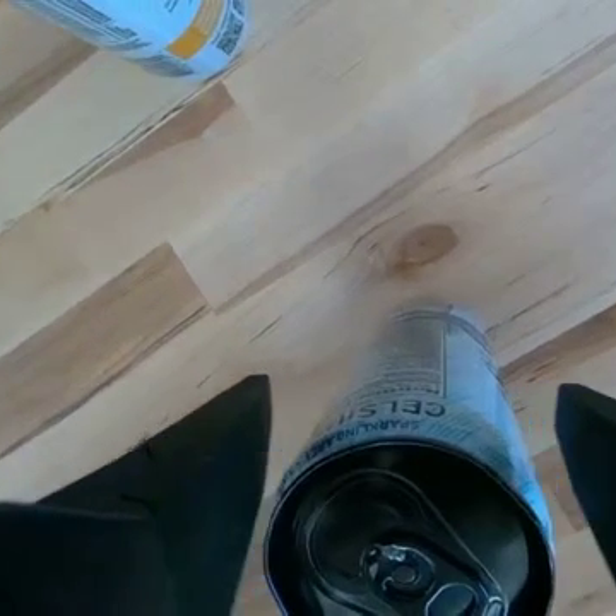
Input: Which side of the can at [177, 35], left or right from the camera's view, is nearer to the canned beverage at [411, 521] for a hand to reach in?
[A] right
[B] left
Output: A
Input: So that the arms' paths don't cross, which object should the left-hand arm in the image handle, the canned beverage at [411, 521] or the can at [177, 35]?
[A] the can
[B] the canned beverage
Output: A
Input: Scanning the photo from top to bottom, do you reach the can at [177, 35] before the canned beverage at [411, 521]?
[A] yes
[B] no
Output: A
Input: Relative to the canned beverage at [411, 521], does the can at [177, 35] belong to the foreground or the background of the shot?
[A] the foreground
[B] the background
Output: B
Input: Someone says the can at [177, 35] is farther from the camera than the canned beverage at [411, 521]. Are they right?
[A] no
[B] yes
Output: B
